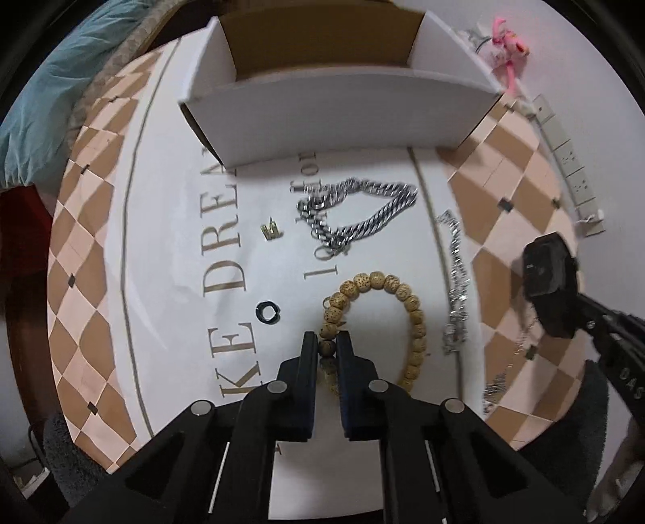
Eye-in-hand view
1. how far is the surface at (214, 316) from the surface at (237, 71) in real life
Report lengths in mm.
214 millimetres
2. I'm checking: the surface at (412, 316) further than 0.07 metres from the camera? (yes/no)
yes
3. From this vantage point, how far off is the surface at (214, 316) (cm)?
13.9 centimetres
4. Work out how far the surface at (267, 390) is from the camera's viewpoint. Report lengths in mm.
72 millimetres
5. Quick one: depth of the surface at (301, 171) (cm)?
15.3 centimetres
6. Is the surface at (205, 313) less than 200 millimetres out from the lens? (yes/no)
yes
